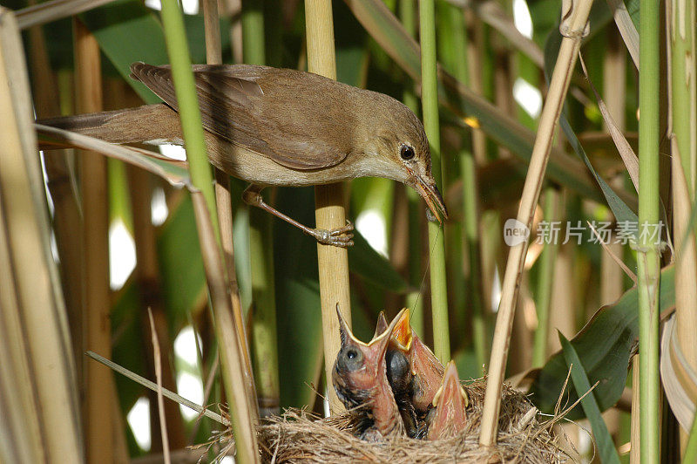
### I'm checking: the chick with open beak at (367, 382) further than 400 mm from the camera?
No.

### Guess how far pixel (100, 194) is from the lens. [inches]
11.9 in from the camera.

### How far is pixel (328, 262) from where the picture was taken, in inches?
The depth is 11.0 in.

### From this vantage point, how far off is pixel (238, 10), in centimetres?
Depth: 29.0 cm.

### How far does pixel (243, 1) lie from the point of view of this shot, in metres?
It's 0.286 m away.

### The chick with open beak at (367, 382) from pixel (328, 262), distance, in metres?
The distance is about 0.037 m.

